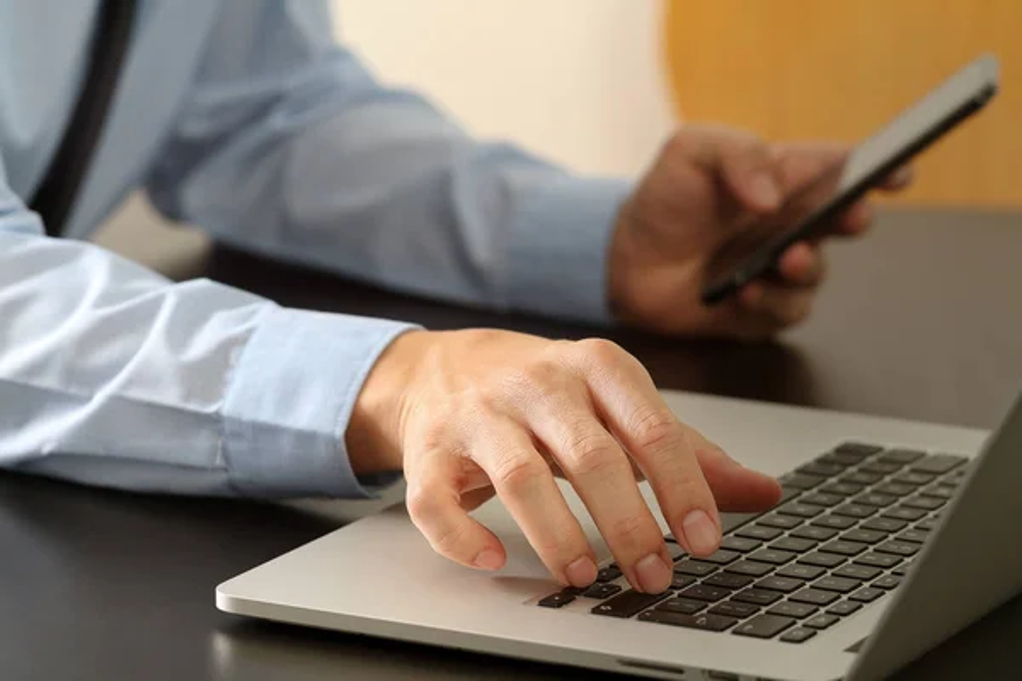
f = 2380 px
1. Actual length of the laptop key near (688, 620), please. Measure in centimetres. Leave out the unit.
3.6
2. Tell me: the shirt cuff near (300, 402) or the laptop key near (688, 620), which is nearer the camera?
laptop key
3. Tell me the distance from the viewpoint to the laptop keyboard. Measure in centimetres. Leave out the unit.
95.0
